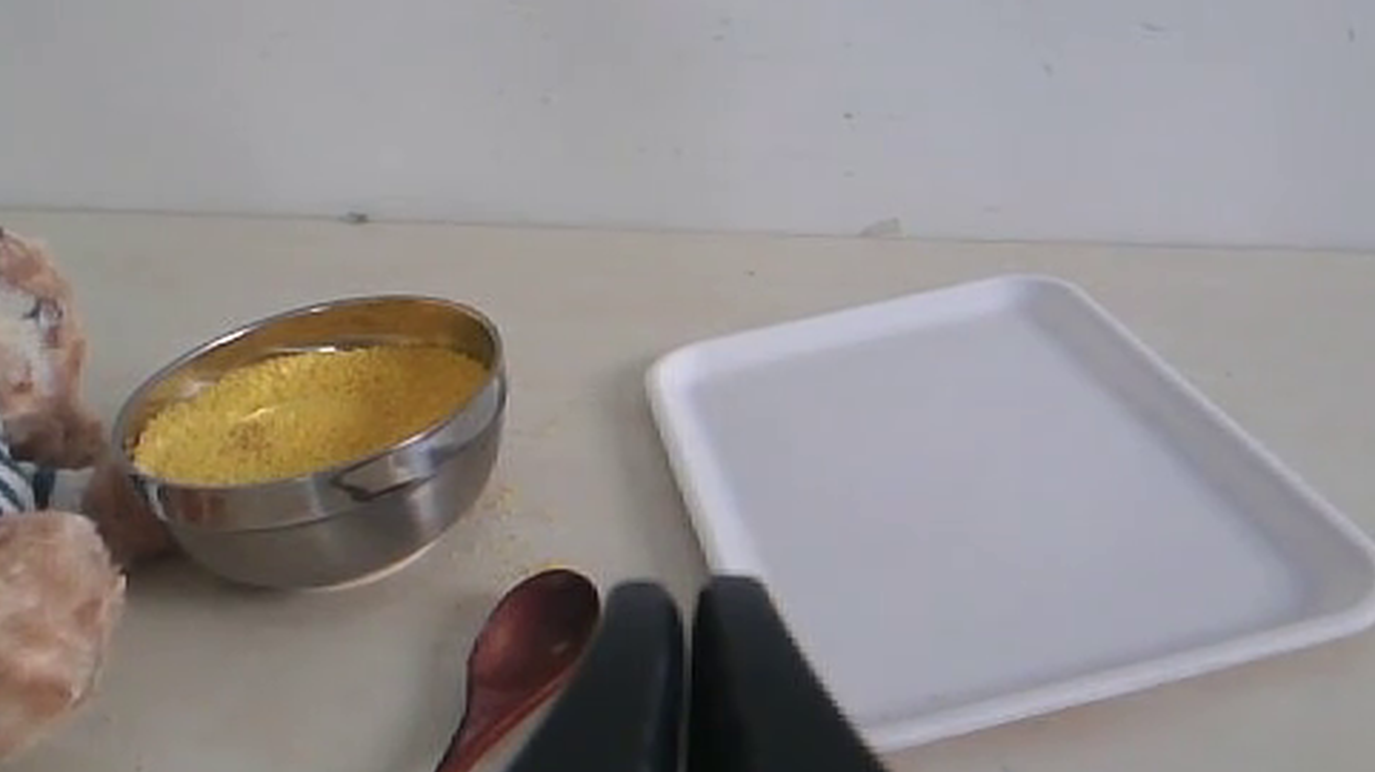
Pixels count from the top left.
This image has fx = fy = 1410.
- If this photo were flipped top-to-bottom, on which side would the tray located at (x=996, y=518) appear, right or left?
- Right.
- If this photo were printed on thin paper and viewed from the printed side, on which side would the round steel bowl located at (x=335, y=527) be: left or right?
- Left.
